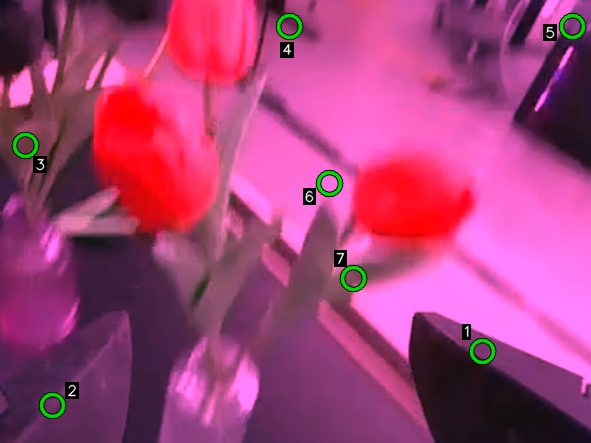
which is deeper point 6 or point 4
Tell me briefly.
That would be point 4.
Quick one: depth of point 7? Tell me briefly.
It's roughly 23 centimetres from the lens.
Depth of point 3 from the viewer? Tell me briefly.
Around 29 centimetres.
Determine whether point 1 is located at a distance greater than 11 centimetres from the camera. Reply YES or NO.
NO.
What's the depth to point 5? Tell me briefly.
The depth is 262 centimetres.
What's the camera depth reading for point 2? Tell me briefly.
Estimated at 7 centimetres.
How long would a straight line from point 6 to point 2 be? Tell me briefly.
212 centimetres or so.
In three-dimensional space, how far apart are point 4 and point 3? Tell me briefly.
I get 311 centimetres.
